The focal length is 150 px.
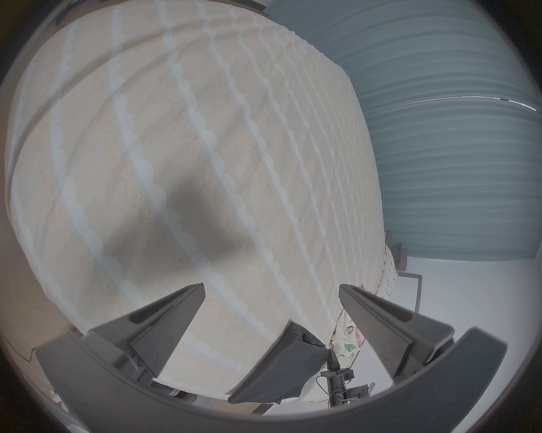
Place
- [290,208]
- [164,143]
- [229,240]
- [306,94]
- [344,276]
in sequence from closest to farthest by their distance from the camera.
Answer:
1. [164,143]
2. [229,240]
3. [290,208]
4. [306,94]
5. [344,276]

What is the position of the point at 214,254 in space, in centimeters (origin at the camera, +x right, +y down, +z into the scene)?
(-6.3, 4.3, 15.7)

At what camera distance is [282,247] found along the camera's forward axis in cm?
23.2

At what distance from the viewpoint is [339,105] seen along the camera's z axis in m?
0.449

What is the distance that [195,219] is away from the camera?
14.3 cm

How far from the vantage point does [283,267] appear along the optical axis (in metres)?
0.234

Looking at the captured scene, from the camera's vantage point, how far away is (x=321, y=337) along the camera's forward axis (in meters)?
0.359

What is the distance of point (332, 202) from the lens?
0.351 metres

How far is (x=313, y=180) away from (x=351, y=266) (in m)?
0.384

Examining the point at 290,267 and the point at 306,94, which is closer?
the point at 290,267

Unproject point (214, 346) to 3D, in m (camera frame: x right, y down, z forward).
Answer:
(-0.074, 0.173, 0.147)

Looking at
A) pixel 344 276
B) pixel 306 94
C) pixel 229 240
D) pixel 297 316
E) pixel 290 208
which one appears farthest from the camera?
pixel 344 276

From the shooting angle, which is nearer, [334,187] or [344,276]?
[334,187]

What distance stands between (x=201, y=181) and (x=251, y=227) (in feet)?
0.278

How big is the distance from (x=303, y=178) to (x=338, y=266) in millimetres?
285

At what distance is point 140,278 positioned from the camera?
103 millimetres

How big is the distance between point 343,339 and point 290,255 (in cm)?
45.5

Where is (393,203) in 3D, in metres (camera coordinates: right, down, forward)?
(1.294, -0.133, 1.258)

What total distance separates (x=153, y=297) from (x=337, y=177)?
1.457ft

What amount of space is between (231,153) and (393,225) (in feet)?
6.278

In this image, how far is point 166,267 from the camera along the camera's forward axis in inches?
4.80

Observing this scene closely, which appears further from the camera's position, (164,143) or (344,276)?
(344,276)

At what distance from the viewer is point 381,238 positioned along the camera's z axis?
1024mm
